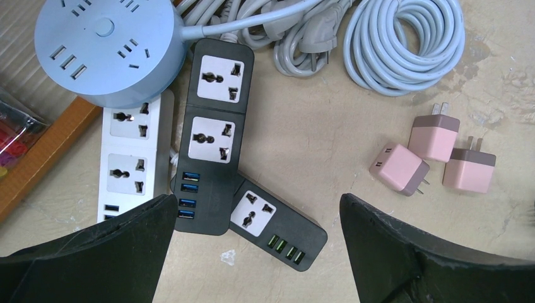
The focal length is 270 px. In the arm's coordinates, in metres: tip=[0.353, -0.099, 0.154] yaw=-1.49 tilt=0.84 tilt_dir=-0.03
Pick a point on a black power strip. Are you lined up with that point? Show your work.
Black power strip: at (223, 59)
Spot straight below the gripper: (248, 181)
Error right in the picture ≈ -0.022 m
Error up in the picture ≈ 0.101 m
Picture right, in the arm's axes = (cos(yaw), sin(yaw)) = (cos(-1.49), sin(-1.49)) = (0.081, -0.997)
Picture up, in the arm's axes = (-sin(yaw), cos(yaw)) = (0.997, 0.081)
Move = error right × picture right + error up × picture up = -0.022 × (0.081, -0.997) + 0.101 × (0.997, 0.081) = (0.099, 0.030) m
Target = tip + move = (0.353, -0.099) + (0.099, 0.030) = (0.452, -0.069) m
Distance to move = √(0.099² + 0.030²) = 0.103 m
Lined up (within 0.02 m)? 0.103 ≥ 0.02, so no
